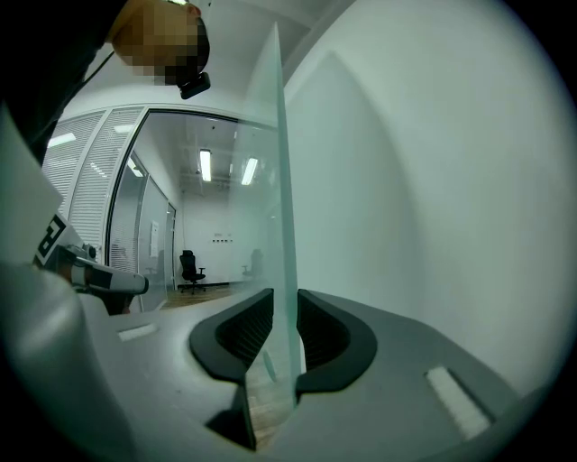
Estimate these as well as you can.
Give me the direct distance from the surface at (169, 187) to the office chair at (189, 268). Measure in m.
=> ~1.9 metres.
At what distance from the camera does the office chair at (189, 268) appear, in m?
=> ~2.7 metres.
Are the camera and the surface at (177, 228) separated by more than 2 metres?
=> Yes.
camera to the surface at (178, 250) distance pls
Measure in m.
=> ~2.8 metres.
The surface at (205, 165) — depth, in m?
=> ~2.1 metres.
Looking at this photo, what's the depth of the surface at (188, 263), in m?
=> ~2.7 metres.
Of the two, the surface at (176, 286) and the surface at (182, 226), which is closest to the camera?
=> The surface at (176, 286).
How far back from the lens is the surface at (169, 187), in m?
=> ~2.2 metres.
